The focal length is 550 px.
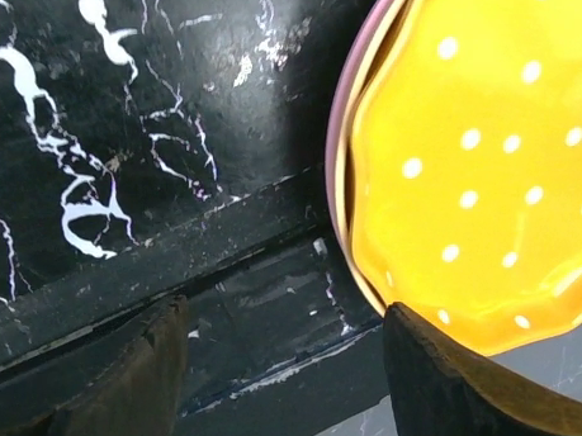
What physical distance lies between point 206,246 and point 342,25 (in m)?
0.109

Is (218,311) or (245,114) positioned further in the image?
(218,311)

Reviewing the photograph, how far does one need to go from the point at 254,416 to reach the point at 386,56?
200 mm

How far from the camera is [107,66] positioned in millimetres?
201

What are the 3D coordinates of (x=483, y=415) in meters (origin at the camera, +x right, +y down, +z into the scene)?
(0.026, 0.027, 0.073)

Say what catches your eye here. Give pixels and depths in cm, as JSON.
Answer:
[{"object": "pink plate", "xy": [341, 103], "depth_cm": 19.4}, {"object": "orange plate", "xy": [536, 129], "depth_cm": 23.1}]

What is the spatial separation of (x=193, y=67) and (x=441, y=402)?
162 mm

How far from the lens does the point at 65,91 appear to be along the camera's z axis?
0.657 ft

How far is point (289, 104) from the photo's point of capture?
0.746ft

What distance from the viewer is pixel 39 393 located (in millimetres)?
82

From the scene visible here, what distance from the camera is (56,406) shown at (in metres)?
0.076

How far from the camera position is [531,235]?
0.254 metres

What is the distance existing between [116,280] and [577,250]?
22.1 cm

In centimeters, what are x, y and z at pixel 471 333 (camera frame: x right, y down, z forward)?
(8.4, 5.4, 25.3)

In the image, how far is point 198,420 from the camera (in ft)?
0.922

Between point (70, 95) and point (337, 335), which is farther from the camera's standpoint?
point (337, 335)

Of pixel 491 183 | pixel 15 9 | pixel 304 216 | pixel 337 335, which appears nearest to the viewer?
pixel 15 9

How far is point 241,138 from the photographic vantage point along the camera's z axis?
22.8cm
